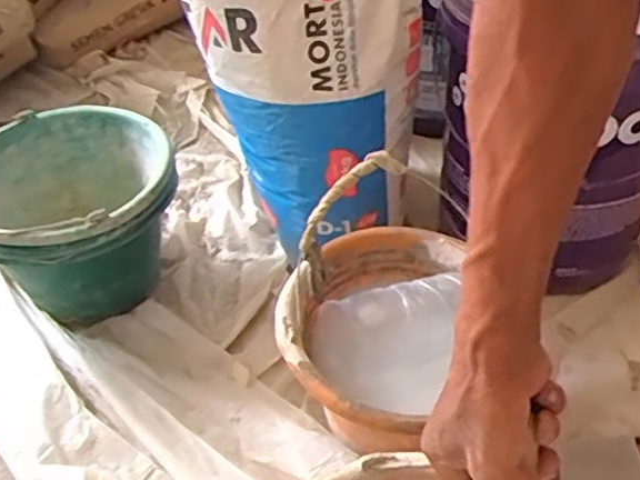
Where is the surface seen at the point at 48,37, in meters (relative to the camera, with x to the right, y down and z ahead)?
(-0.516, -0.385, 1.324)

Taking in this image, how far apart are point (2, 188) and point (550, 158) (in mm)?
733

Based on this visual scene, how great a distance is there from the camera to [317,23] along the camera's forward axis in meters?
0.724

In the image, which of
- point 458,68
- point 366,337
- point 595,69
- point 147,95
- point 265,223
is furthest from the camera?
point 147,95

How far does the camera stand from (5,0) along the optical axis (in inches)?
47.72

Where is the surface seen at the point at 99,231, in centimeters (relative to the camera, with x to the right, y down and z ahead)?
(-24.2, -0.9, 76.6)

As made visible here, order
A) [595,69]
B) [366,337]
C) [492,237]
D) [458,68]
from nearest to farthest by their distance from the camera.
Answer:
1. [595,69]
2. [492,237]
3. [366,337]
4. [458,68]

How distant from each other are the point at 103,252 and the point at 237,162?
401mm

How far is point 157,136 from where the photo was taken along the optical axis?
898 millimetres

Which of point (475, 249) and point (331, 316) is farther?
point (331, 316)

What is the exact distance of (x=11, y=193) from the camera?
882 mm

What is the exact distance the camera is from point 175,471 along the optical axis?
733 millimetres

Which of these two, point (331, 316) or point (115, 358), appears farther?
point (115, 358)

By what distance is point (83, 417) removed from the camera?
0.775m

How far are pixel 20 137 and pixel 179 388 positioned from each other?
0.382 meters

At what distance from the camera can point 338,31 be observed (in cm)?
72.7

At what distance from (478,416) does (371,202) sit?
0.476 meters

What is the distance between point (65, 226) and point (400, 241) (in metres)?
0.368

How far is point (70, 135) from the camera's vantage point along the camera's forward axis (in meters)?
0.927

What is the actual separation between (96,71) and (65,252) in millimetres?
696

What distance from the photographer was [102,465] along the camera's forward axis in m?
0.742

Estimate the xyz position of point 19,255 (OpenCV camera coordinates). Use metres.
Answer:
(-0.328, 0.016, 0.760)

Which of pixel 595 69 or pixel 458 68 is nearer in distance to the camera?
pixel 595 69
